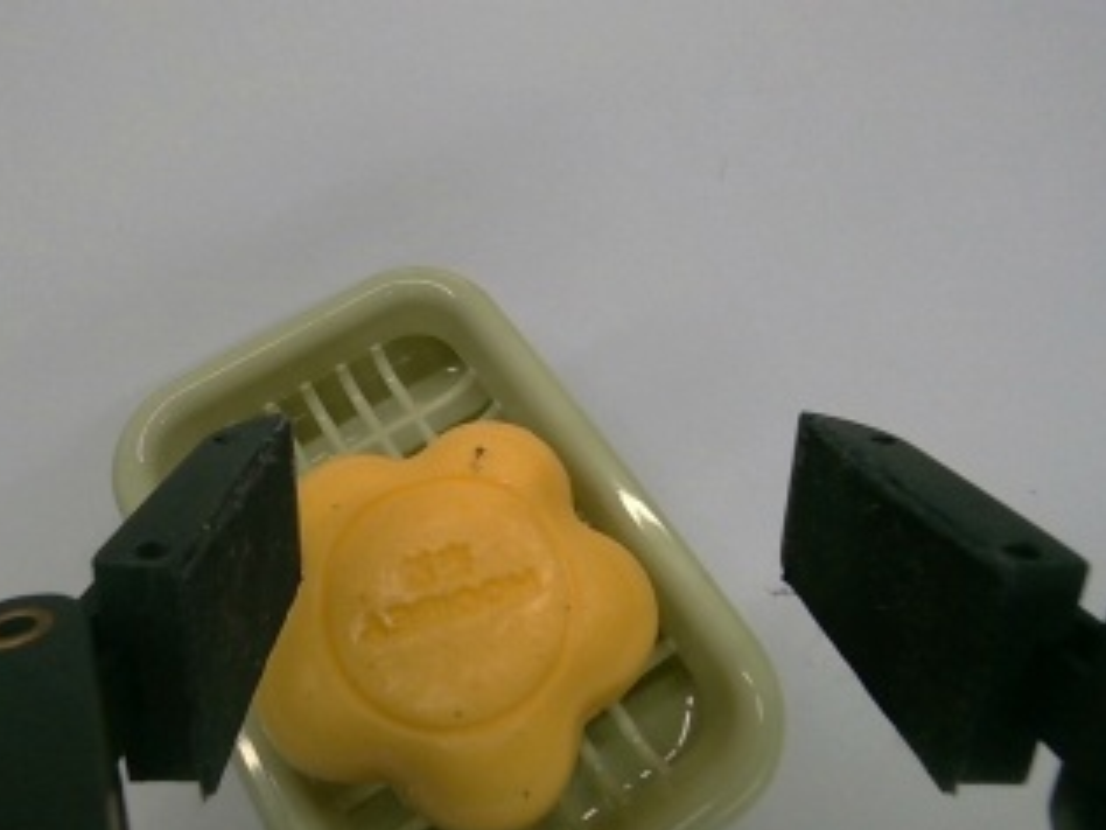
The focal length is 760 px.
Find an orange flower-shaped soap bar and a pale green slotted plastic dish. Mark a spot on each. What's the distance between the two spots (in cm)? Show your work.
Orange flower-shaped soap bar: pixel (470, 632), depth ≈ 11.1 cm
Pale green slotted plastic dish: pixel (404, 358), depth ≈ 17.1 cm
Gap across the image ≈ 4.7 cm
Depth gap = 17.1 - 11.1 = 6.0 cm
Distance = √(gap across the image² + depth gap²) = √(4.7² + 6.0²) = 7.6 cm
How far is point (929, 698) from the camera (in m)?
0.07
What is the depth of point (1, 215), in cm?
21.1
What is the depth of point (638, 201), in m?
0.21
